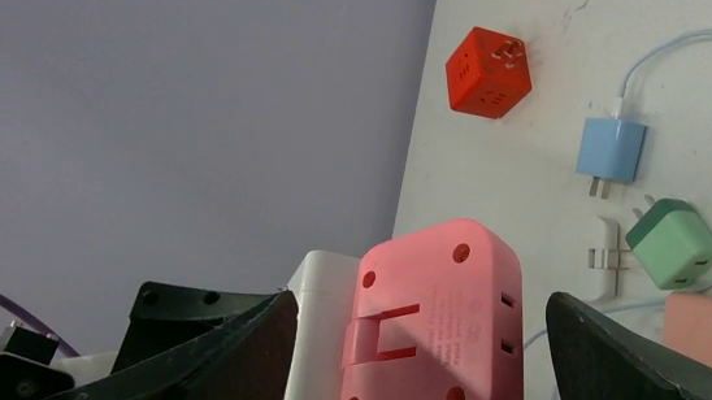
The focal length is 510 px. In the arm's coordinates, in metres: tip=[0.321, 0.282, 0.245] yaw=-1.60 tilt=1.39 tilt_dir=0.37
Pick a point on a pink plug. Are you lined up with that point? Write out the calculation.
Pink plug: pixel (432, 390)
Where the gripper would land, going straight down: (421, 303)
Offset right in the image ≈ 0.014 m
Offset up in the image ≈ -0.024 m
Image right, in the arm's axes = (cos(yaw), sin(yaw)) = (cos(-1.60), sin(-1.60)) = (-0.029, -1.000)
Image up, in the arm's axes = (-sin(yaw), cos(yaw)) = (1.000, -0.029)
Move = offset right × image right + offset up × image up = 0.014 × (-0.029, -1.000) + (-0.024) × (1.000, -0.029) = (-0.024, -0.013) m
Target = tip + move = (0.321, 0.282) + (-0.024, -0.013) = (0.297, 0.269) m
Distance to move = √((-0.024)² + (-0.013)²) = 0.027 m
Lined up (within 0.02 m)? 0.027 ≥ 0.02, so no
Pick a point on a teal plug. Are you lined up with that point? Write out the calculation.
Teal plug: pixel (671, 240)
Where the gripper would land, going straight down: (421, 303)
Offset right in the image ≈ -0.071 m, ignoring height (the point only appears right of the landing spot because of the viewpoint)
Offset up in the image ≈ 0.059 m
Image right, in the arm's axes = (cos(yaw), sin(yaw)) = (cos(-1.60), sin(-1.60)) = (-0.029, -1.000)
Image up, in the arm's axes = (-sin(yaw), cos(yaw)) = (1.000, -0.029)
Move = offset right × image right + offset up × image up = -0.071 × (-0.029, -1.000) + 0.059 × (1.000, -0.029) = (0.061, 0.069) m
Target = tip + move = (0.321, 0.282) + (0.061, 0.069) = (0.382, 0.351) m
Distance to move = √(0.061² + 0.069²) = 0.092 m
Lined up (within 0.02 m)? 0.092 ≥ 0.02, so no
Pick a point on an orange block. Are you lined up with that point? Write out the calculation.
Orange block: pixel (489, 78)
Where the gripper would land, going straight down: (421, 303)
Offset right in the image ≈ -0.214 m, ignoring height (the point only appears right of the landing spot because of the viewpoint)
Offset up in the image ≈ 0.245 m
Image right, in the arm's axes = (cos(yaw), sin(yaw)) = (cos(-1.60), sin(-1.60)) = (-0.029, -1.000)
Image up, in the arm's axes = (-sin(yaw), cos(yaw)) = (1.000, -0.029)
Move = offset right × image right + offset up × image up = -0.214 × (-0.029, -1.000) + 0.245 × (1.000, -0.029) = (0.251, 0.207) m
Target = tip + move = (0.321, 0.282) + (0.251, 0.207) = (0.572, 0.489) m
Distance to move = √(0.251² + 0.207²) = 0.325 m
Lined up (within 0.02 m)? 0.325 ≥ 0.02, so no
